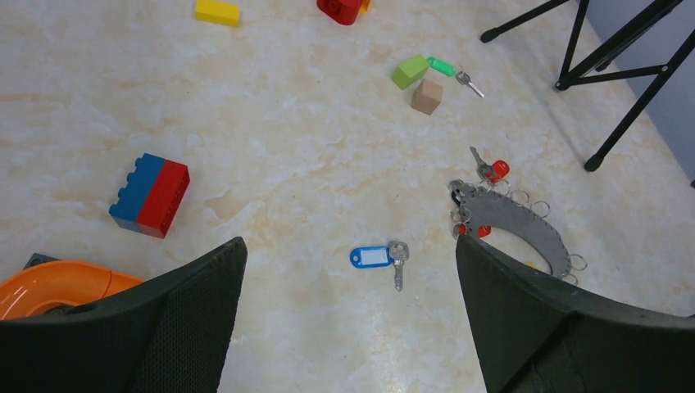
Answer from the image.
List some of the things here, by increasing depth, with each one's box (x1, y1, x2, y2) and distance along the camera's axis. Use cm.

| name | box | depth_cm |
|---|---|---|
| red plastic toy | [136, 160, 190, 238] | 29.7 |
| blue and red block | [109, 153, 190, 238] | 30.1 |
| key with blue tag | [350, 246, 393, 269] | 37.3 |
| gray key holder | [449, 180, 587, 285] | 44.8 |
| wooden cube | [411, 79, 443, 115] | 46.0 |
| key with red tag | [470, 147, 510, 184] | 47.6 |
| green cube | [392, 54, 429, 90] | 47.7 |
| black metal tripod | [480, 0, 695, 172] | 53.0 |

